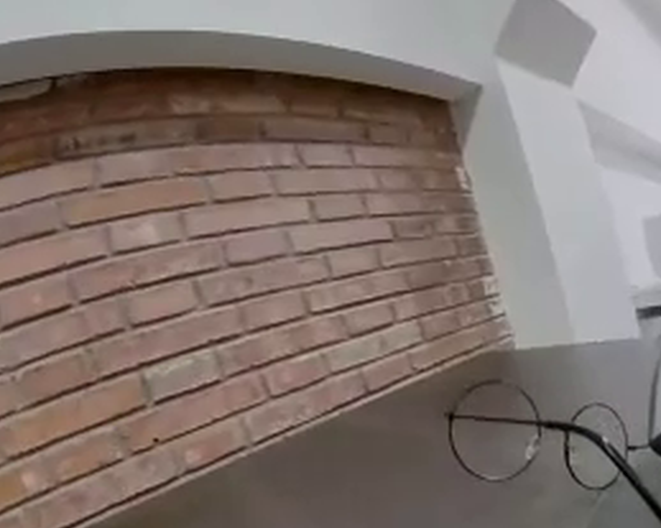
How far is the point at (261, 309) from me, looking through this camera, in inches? Around 28.4 in.
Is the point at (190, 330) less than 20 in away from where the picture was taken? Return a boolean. false
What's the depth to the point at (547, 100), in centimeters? Somewhere near 100.6 cm.
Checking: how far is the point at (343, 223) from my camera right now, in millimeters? About 847 mm.
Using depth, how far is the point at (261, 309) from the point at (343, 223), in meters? Roughly 0.256 m in a straight line.
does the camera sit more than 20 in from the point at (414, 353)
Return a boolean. true
